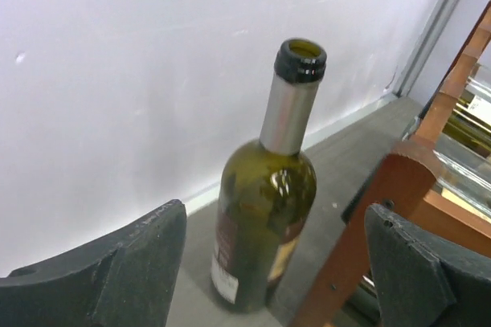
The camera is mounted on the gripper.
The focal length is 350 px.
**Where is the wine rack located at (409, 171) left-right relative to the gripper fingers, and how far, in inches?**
2.8 in to the right

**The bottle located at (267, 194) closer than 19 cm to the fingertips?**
Yes

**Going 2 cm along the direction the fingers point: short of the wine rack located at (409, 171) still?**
Yes

